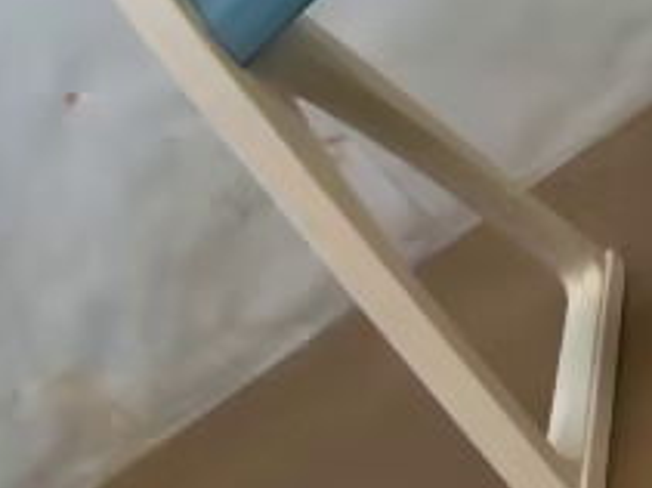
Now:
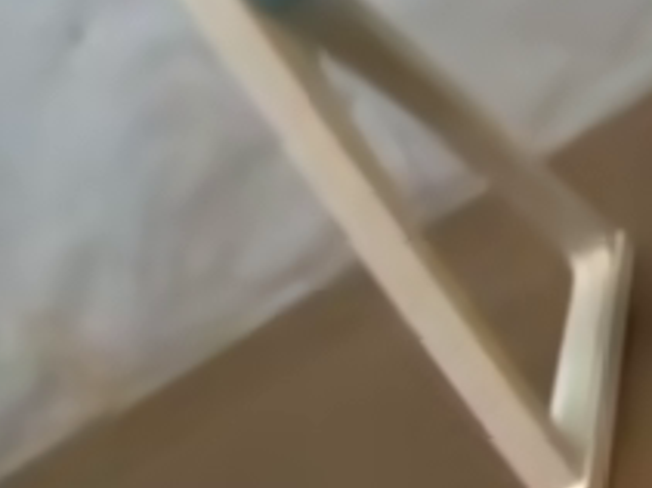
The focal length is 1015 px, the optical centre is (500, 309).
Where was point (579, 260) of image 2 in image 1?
[572, 283]
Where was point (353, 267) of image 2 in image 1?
[352, 307]
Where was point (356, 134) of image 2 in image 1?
[337, 179]
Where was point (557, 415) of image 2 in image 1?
[554, 437]
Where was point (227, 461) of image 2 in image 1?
out of view
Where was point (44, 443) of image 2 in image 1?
out of view
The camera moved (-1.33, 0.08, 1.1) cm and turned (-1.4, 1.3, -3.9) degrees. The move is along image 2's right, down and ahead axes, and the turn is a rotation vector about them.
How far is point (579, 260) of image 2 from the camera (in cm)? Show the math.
In image 1: (572, 283)
Lens distortion: small
Corrected for the turn = (572, 283) rotated by (1.4, -1.3, 3.9) degrees = (551, 262)
Shift in x = 551 - 579 = -28 px
Pixels from centre = 551 - 500 = 51 px
Depth = (focal length × move right - pixels from centre × move ahead) / shift = (1015 × (-1.33) - 51 × 1.1) / (-28) = (-1349.95 - 56.1) / (-28) = -1406.05 / (-28) = 50.2 cm
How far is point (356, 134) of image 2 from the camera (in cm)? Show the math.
In image 1: (337, 179)
Lens distortion: small
Corrected for the turn = (337, 179) rotated by (1.4, -1.3, 3.9) degrees = (323, 142)
Shift in x = 323 - 356 = -33 px
Pixels from centre = 323 - 500 = -177 px
Depth = (focal length × move right - pixels from centre × move ahead) / shift = (1015 × (-1.33) - (-177) × 1.1) / (-33) = (-1349.95 - (-194.7)) / (-33) = -1155.25 / (-33) = 35.0 cm
